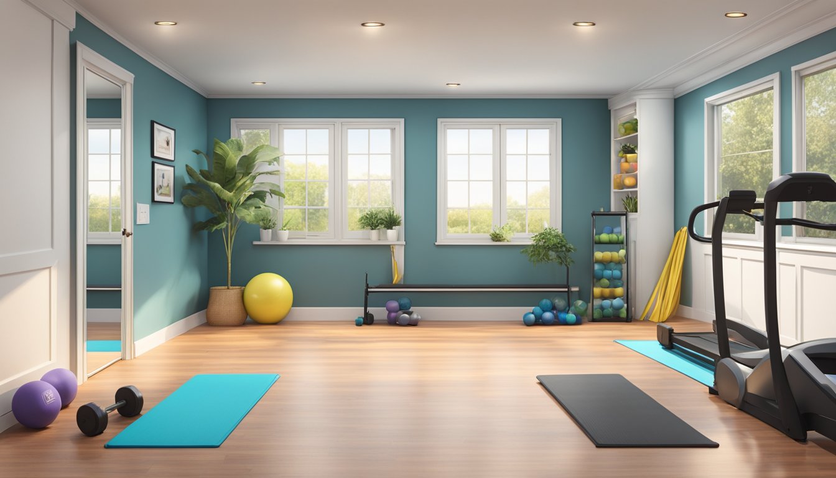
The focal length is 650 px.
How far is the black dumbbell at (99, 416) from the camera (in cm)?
339.6
